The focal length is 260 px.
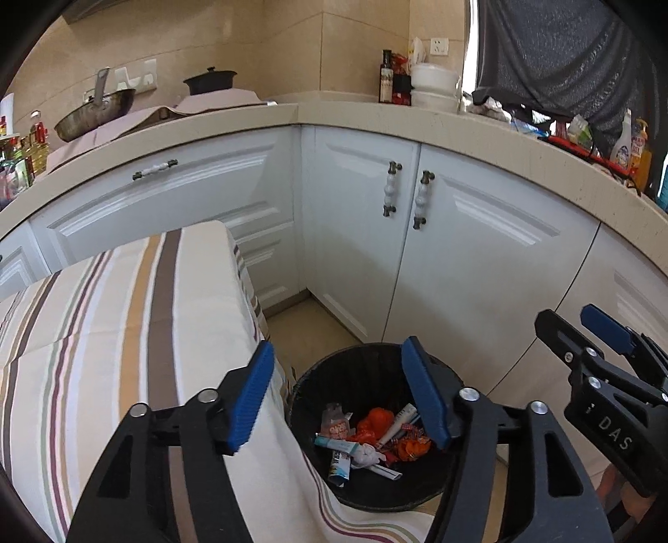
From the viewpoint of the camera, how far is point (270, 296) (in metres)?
0.94

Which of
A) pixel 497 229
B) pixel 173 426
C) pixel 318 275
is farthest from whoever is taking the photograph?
pixel 318 275

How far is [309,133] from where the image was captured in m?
0.63

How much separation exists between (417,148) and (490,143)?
155 millimetres

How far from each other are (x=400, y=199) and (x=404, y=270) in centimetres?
16.3

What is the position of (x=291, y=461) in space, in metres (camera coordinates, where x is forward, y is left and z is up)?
(0.130, 0.029, -0.114)

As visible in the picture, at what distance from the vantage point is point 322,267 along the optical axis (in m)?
0.87

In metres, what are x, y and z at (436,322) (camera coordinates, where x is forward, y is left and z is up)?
(0.548, -0.225, -0.094)

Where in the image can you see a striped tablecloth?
(104, 312)

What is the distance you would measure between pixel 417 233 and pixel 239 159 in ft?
1.59

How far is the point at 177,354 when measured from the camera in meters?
0.18

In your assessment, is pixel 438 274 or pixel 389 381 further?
pixel 438 274

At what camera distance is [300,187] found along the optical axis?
2.504 ft

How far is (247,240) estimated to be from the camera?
2.448 feet

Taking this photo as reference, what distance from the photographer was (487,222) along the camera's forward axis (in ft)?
1.21

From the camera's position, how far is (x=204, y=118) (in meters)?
0.45

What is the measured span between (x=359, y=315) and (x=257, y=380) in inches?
28.56

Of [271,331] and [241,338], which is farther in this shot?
[271,331]
